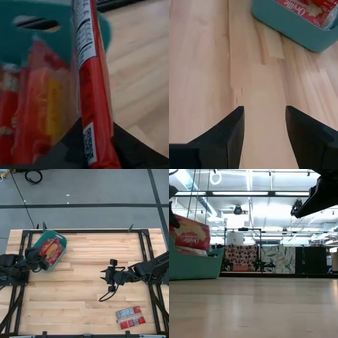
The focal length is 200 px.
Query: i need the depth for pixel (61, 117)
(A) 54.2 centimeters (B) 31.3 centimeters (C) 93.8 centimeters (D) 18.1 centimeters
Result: D
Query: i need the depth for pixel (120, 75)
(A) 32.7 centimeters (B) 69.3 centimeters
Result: A
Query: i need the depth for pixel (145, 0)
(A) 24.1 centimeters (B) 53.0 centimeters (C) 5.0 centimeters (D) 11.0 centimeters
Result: B
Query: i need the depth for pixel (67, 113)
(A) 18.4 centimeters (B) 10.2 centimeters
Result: A
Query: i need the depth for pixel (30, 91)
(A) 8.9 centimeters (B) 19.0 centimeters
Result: B
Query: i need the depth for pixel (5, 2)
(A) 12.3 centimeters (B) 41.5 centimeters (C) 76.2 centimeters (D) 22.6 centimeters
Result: D
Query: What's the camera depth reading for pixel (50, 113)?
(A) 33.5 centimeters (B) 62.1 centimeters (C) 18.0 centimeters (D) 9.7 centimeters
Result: C
